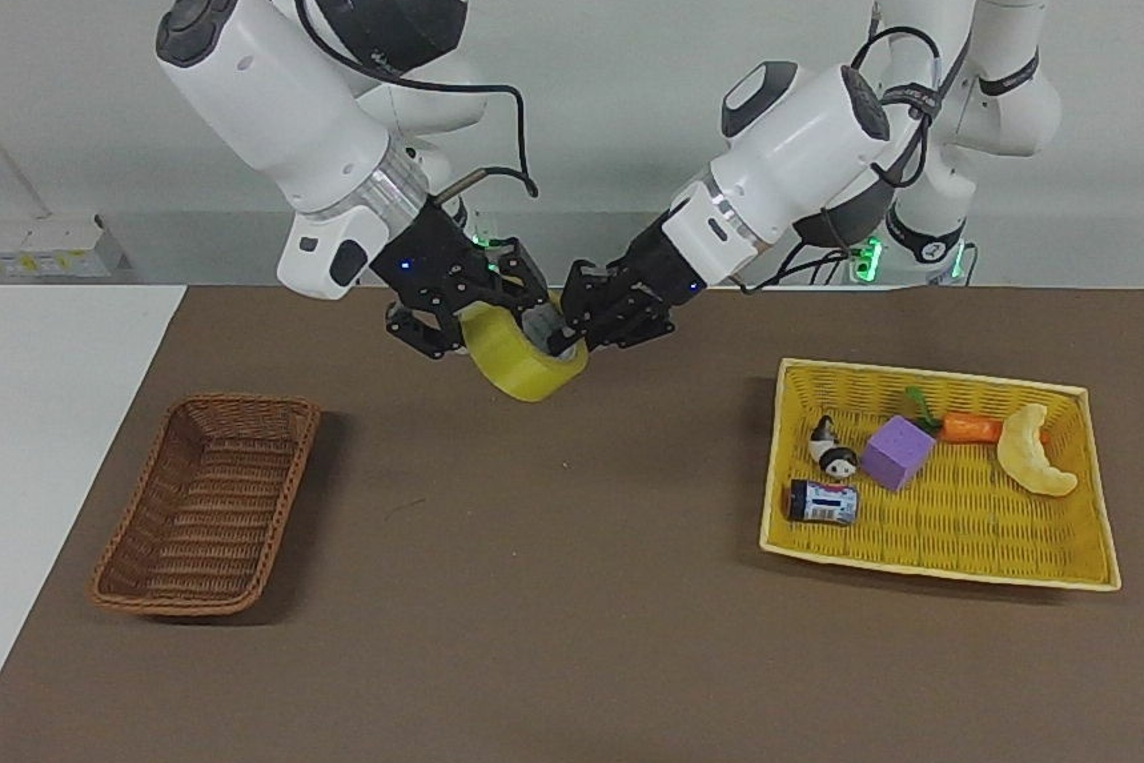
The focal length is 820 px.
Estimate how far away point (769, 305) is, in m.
1.233
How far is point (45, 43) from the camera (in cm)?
155.5
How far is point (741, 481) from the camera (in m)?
1.044
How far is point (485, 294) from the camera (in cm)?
68.4
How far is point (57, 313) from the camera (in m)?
1.200
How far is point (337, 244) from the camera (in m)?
0.571
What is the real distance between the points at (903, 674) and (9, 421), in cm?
117.5
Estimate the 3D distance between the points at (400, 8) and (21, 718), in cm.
82.4
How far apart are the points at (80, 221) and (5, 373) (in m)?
0.946
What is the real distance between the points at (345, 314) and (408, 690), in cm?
59.4
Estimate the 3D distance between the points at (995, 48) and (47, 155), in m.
1.888
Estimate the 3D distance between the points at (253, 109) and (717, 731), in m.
0.695
